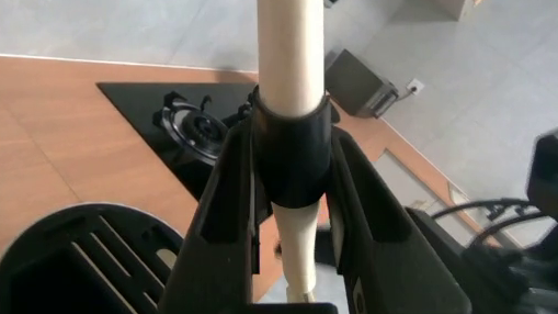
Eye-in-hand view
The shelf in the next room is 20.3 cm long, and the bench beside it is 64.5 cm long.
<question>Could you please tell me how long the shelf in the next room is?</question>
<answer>20.3 cm</answer>
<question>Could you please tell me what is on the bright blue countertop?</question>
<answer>The countertop is orange-brown, not blue.</answer>
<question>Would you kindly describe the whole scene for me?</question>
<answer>A pale rod-like object with a black band runs down the middle of the view, between dark gripper parts. Behind it is an orange-brown counter with a black gas hob and a dark boxy appliance near a wall socket, against grey tiled walls. A round black object with slots is at the lower left, and dark cables are on the right.</answer>
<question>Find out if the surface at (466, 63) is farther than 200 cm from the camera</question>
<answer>no</answer>
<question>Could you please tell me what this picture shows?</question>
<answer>It shows a close-up view from a gripper's camera in a kitchen, with a pale rod-like object in front and a countertop behind it.</answer>
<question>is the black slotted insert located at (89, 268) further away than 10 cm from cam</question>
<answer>yes</answer>
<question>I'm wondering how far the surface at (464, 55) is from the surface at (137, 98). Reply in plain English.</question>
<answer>That's roughly 139 cm.</answer>
